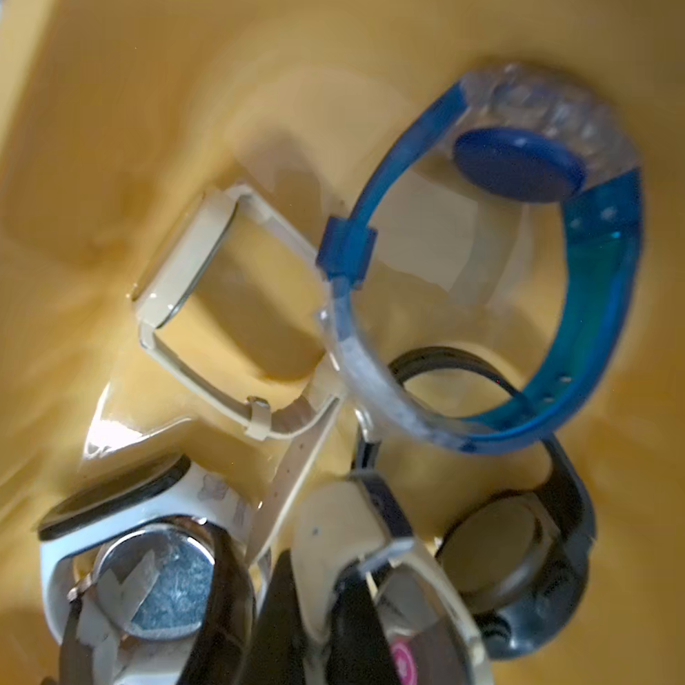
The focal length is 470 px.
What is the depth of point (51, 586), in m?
0.132
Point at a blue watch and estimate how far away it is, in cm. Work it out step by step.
Position in the image: (521, 129)
Opposite edges: (346, 218), (630, 297)
Apparent span = √((630 − 346)² + (297 − 218)²) = 295 px
Real span ≈ 6.2 cm
Distance from the camera = focal length × real span ÷ apparent span = 470 × 6.2 ÷ 295 = 9.9 cm
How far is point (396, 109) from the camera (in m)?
0.116
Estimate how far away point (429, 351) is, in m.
0.135
